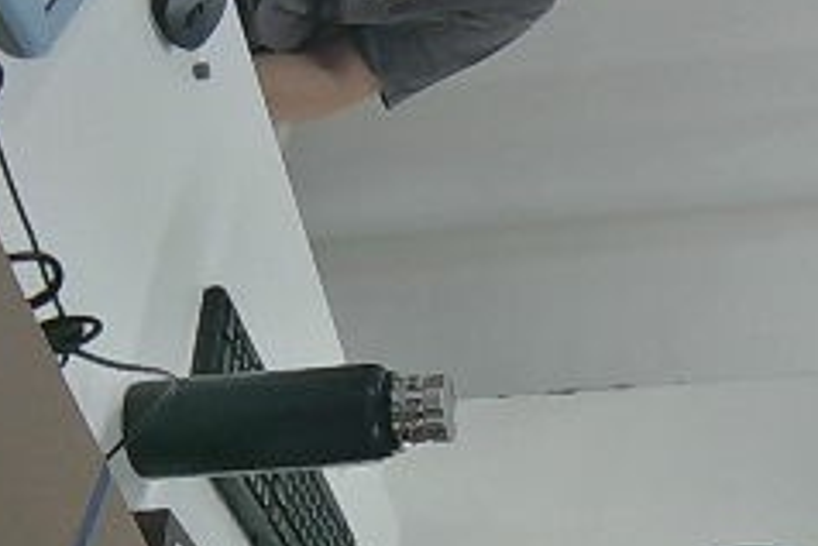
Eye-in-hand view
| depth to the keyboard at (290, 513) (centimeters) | 140.3 |
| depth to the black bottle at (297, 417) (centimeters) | 109.0 |
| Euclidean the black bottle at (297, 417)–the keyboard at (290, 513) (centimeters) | 32.5 |
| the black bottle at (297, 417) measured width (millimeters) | 66 |
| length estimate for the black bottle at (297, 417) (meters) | 0.229 |
